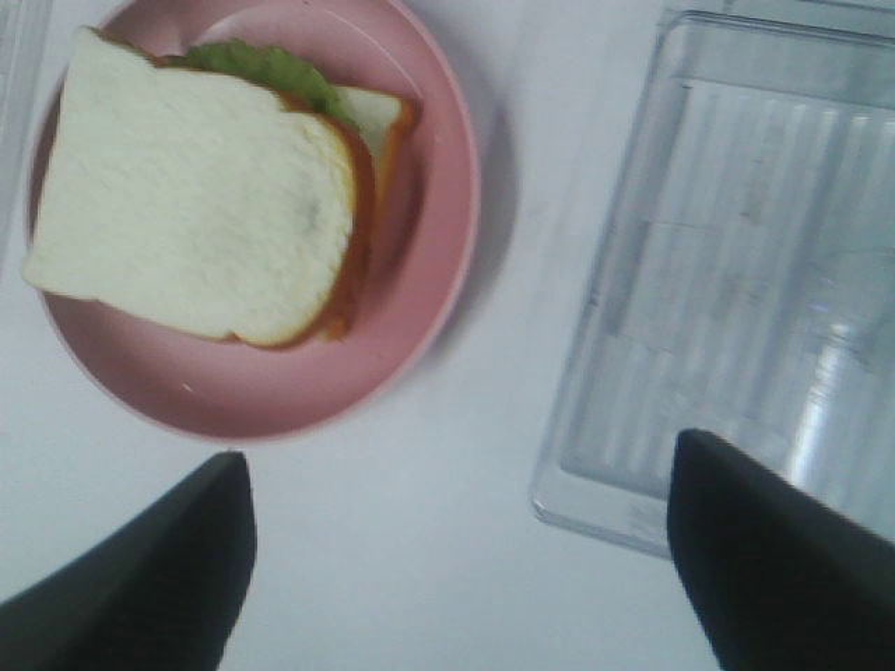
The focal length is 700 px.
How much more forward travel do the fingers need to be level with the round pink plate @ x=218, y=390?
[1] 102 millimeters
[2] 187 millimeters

2

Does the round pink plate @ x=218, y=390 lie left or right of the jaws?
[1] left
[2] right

1

